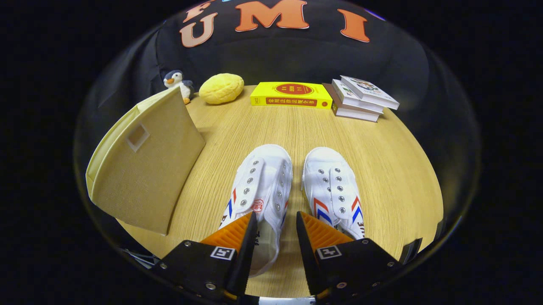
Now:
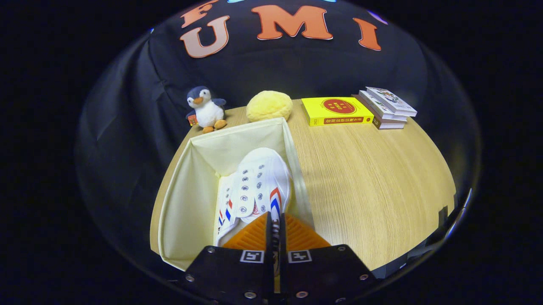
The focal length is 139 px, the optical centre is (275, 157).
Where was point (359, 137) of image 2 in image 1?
[300, 119]
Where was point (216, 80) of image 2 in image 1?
[200, 66]
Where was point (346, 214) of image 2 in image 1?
[223, 194]
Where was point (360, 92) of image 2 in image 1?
[333, 81]
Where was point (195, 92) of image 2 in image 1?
[170, 74]
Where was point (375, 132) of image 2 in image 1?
[328, 117]
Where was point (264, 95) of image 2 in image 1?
[216, 76]
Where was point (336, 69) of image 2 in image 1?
[311, 57]
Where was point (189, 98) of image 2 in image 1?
[164, 79]
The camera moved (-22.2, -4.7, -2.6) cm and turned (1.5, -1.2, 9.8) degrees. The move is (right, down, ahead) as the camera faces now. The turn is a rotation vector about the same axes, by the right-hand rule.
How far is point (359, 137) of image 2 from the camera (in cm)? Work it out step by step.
In image 1: (300, 119)
Lens distortion: too large to triangulate
Estimated depth ≈ 39.8 cm
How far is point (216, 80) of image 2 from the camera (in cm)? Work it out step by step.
In image 1: (200, 66)
Lens distortion: too large to triangulate
Estimated depth ≈ 60.7 cm
